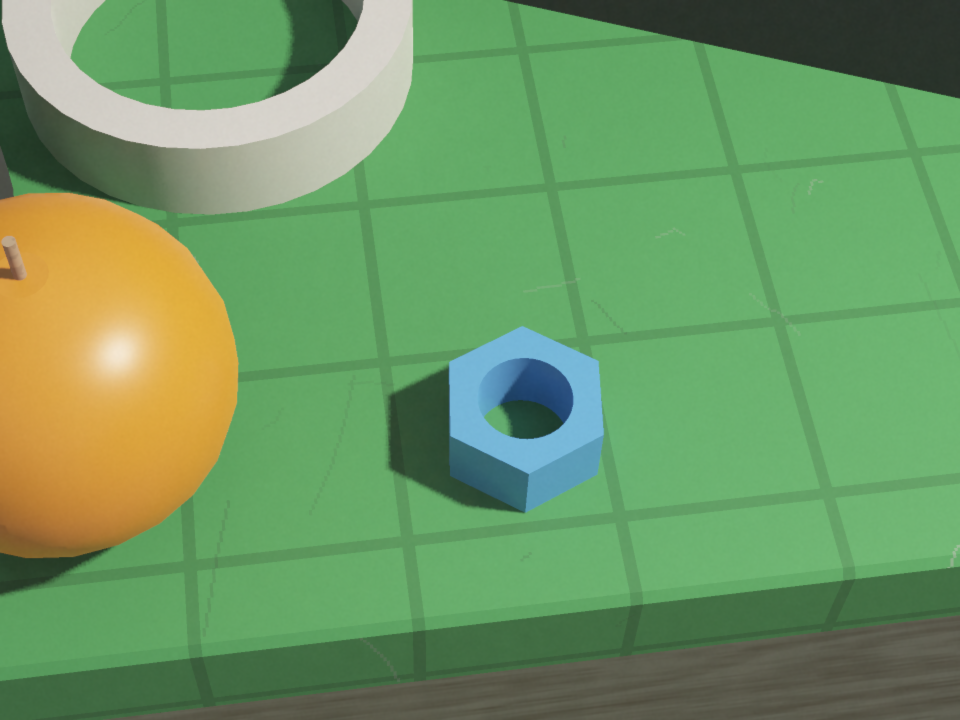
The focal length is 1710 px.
> Depth to the nut at <528, 379>, please. Use m. Reply in plain English.
Roughly 0.375 m from the viewpoint.
> Give me the range from the camera to the point at <88, 578>. Use m. Reply in plain English.
It's about 0.356 m away.
> depth from camera for the point at <182, 301>
Use m. Reply in plain English.
Somewhere near 0.326 m.
> Work out how far the point at <216, 275> is from the camera's viewpoint. Use m. Reply in plain English.
It's 0.400 m away.
> I want the one farther from the camera, the point at <954, 124> or the point at <492, 718>. Reply in plain English.
the point at <492, 718>
> Work out how far the point at <872, 71> is from the camera's viewpoint. Use m. Reply in plain English.
Roughly 0.436 m from the viewpoint.
